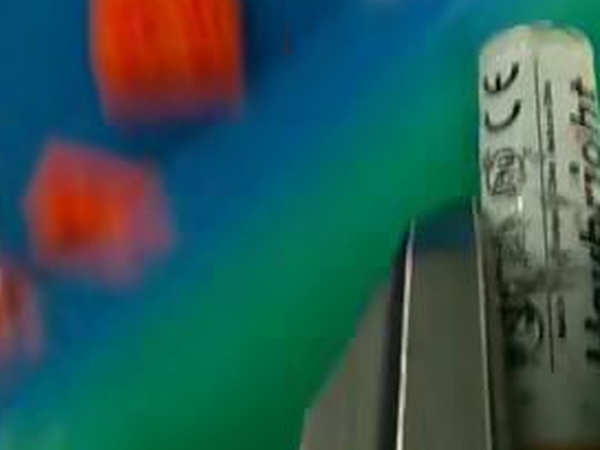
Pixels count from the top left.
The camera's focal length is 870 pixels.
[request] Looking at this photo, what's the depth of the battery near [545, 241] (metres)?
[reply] 0.089 metres
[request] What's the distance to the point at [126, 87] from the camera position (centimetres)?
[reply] 19.0 centimetres
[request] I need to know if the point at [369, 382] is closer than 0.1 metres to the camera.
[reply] yes
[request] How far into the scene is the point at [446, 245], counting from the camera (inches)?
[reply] 3.2 inches
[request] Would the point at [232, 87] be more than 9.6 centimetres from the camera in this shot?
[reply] yes
